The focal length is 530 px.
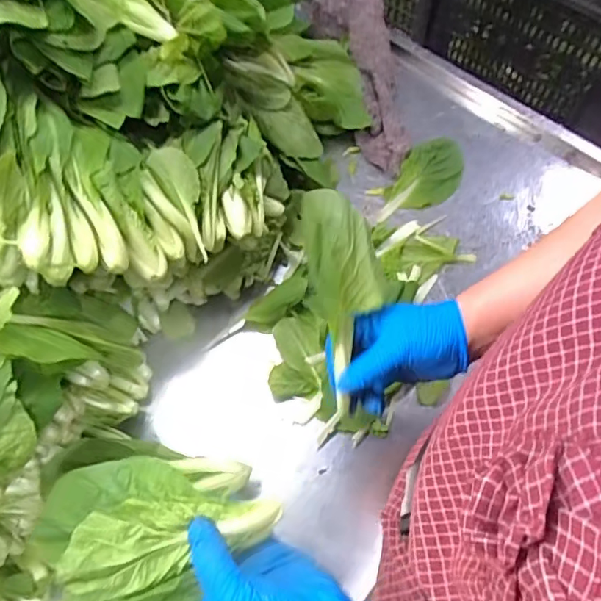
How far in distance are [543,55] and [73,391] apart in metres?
1.173

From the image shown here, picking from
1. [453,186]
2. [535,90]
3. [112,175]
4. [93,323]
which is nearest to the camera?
[112,175]

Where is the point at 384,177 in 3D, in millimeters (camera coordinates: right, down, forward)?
(112, -163, 700)

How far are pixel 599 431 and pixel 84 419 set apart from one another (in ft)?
1.523

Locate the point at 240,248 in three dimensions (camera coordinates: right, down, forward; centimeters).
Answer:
(-6.6, -5.7, 57.8)

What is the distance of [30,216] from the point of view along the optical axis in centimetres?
39.7

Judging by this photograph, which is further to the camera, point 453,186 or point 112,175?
point 453,186

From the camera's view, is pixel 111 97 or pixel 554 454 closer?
pixel 554 454

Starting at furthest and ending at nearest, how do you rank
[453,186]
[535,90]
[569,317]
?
1. [535,90]
2. [453,186]
3. [569,317]

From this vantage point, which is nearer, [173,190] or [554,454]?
[554,454]

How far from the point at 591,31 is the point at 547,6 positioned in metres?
0.103

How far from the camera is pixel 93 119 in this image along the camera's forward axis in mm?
450

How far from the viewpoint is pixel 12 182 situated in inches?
14.99

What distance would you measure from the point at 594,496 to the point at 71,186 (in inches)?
15.82

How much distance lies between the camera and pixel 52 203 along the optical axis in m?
0.410

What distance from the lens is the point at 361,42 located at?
28.27 inches

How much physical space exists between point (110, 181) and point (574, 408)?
37.8cm

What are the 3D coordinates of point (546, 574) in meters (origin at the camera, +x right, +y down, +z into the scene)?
(0.089, 0.099, 0.191)

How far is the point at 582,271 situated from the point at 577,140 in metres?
0.560

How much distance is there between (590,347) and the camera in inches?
8.79

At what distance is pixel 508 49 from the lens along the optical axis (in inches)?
46.93

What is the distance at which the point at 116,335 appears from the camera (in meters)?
0.499

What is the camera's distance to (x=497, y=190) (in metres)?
0.696
